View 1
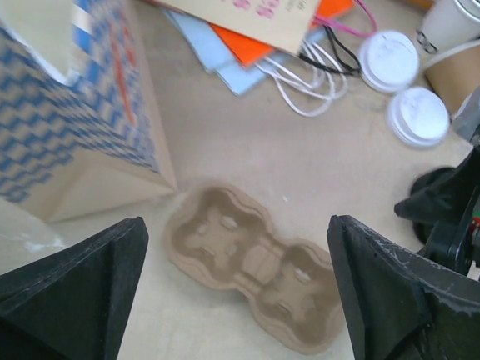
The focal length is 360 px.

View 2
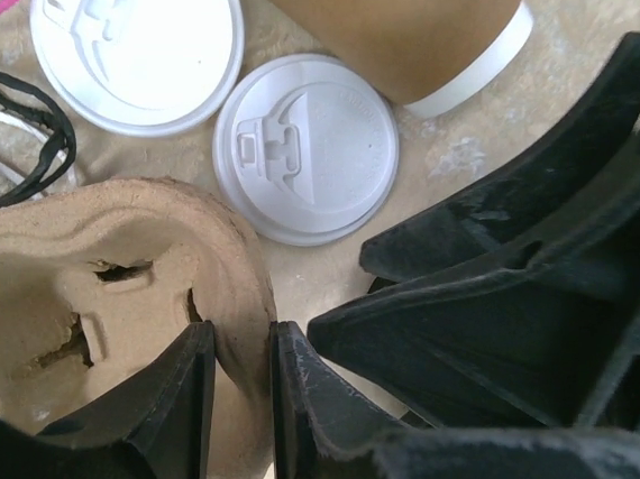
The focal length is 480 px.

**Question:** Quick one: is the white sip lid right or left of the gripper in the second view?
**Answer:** left

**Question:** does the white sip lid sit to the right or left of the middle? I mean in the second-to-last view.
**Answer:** right

